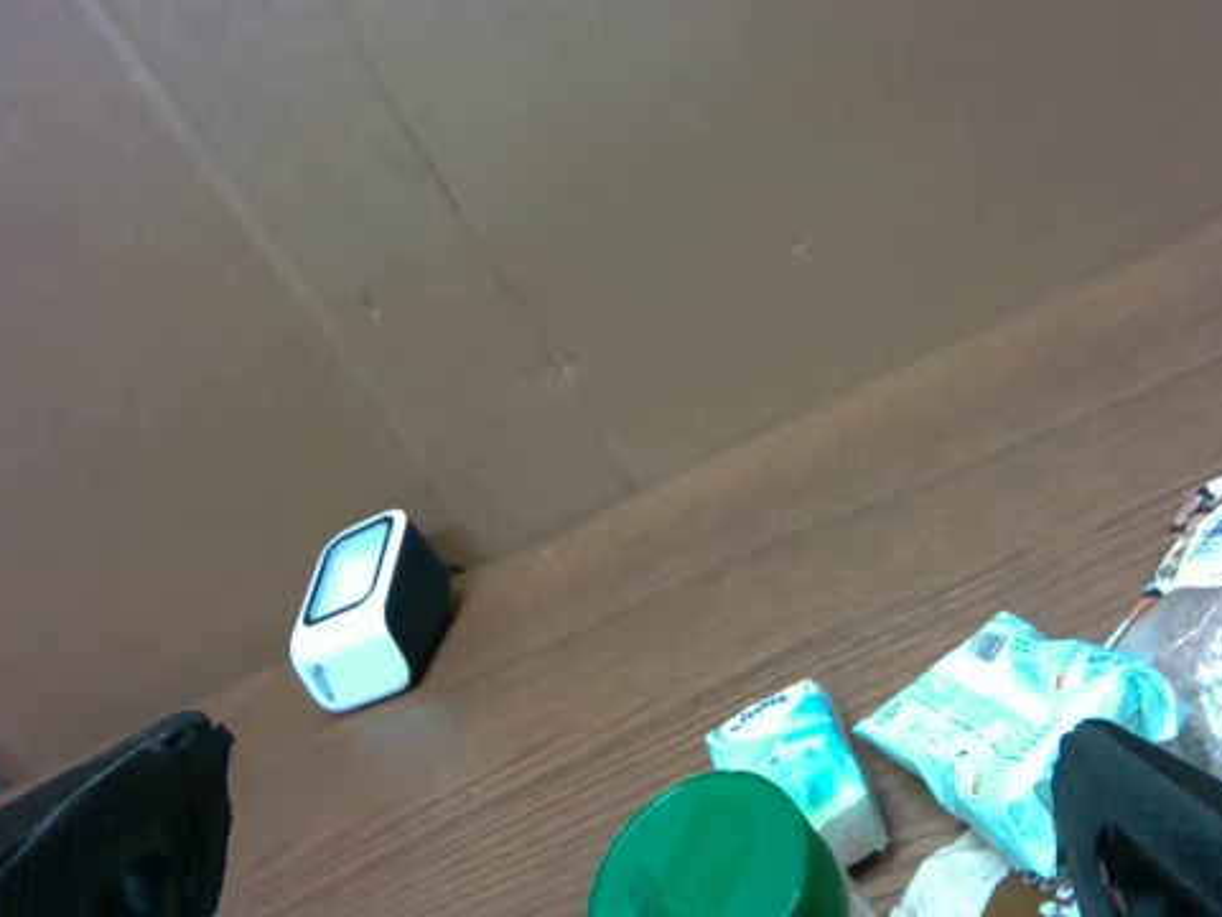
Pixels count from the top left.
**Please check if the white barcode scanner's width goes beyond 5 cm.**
Yes

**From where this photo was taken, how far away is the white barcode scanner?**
I'd estimate 56 cm.

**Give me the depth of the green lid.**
I'd estimate 22 cm.

